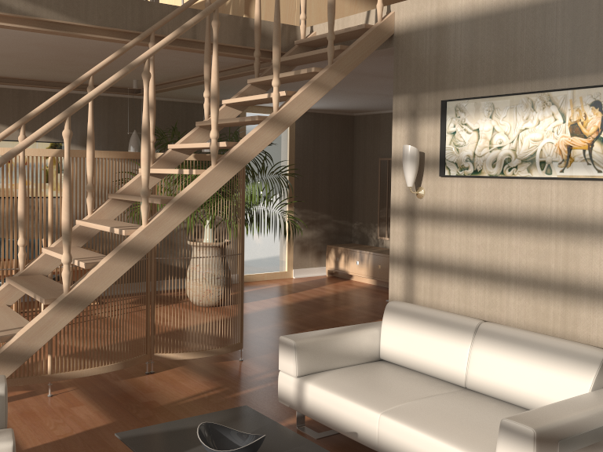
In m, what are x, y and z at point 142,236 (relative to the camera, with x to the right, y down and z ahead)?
(-0.87, 0.06, 3.84)

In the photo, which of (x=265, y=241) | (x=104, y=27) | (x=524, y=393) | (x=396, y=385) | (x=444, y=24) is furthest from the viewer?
(x=265, y=241)

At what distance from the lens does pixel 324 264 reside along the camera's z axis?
1028 cm

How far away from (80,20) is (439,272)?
9.48 feet

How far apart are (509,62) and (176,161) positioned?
7.71 ft

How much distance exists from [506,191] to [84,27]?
2961 millimetres

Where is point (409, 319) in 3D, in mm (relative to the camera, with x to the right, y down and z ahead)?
(634, 549, 4091)

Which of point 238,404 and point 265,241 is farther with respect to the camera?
point 265,241

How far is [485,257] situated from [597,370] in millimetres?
1185

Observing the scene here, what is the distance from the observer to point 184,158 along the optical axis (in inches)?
195

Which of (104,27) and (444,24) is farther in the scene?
(104,27)

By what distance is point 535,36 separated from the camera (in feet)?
12.5

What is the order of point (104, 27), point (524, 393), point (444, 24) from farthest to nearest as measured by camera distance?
point (104, 27) > point (444, 24) > point (524, 393)

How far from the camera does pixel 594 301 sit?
3593mm

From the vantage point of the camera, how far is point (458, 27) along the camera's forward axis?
4282mm

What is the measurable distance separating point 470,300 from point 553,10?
1764 millimetres

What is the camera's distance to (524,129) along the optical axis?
389 cm

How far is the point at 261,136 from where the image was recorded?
423cm

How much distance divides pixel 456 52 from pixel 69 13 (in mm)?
2527

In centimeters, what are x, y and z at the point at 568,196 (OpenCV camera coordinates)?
(143, -16, 370)

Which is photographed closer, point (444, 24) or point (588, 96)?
point (588, 96)

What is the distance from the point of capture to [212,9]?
399cm

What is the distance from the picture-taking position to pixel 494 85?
4.07m
